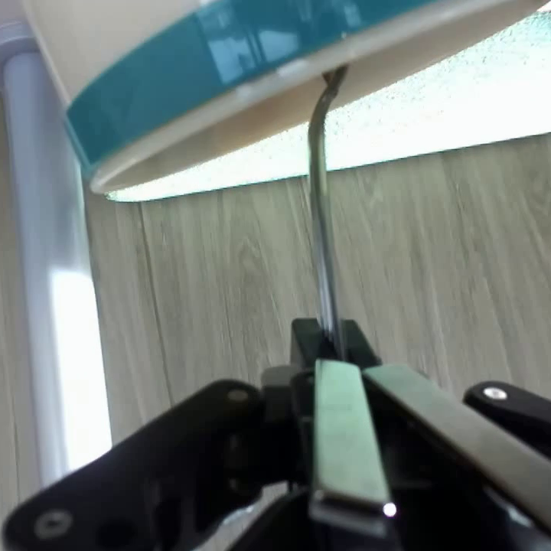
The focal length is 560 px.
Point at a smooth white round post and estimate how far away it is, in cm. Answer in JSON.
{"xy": [61, 307], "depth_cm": 18.6}
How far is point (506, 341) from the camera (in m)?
0.64
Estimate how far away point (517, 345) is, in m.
0.64
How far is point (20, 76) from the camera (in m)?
0.20
